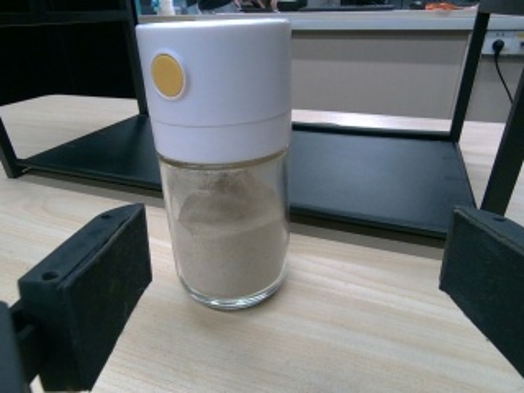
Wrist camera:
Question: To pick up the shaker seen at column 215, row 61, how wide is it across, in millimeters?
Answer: About 51 mm.

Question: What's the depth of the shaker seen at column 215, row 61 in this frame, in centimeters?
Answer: About 11.2 cm.

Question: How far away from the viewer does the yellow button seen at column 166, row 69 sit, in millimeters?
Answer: About 115 mm.

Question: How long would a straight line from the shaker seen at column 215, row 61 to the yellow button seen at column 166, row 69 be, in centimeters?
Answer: About 1.7 cm.

